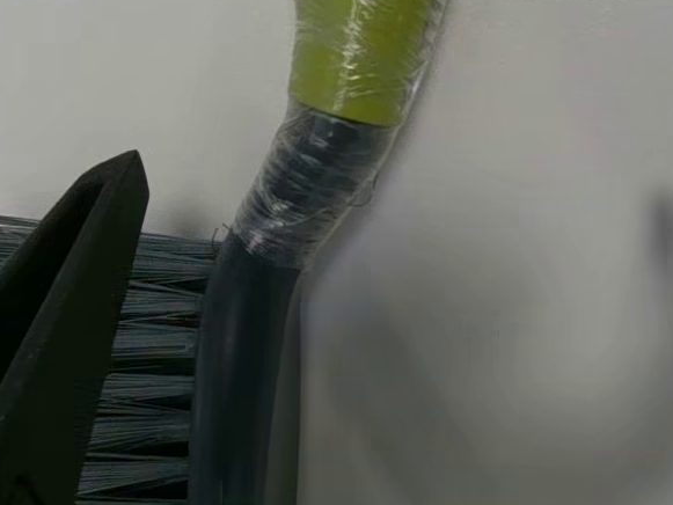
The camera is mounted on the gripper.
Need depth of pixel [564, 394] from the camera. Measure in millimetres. approximately 172 millimetres
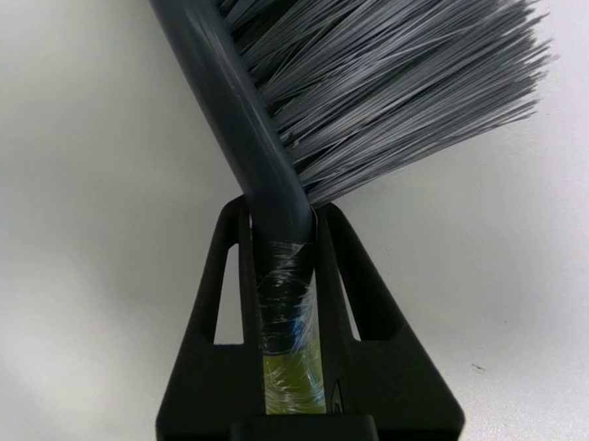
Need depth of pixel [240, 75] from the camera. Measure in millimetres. approximately 128 millimetres
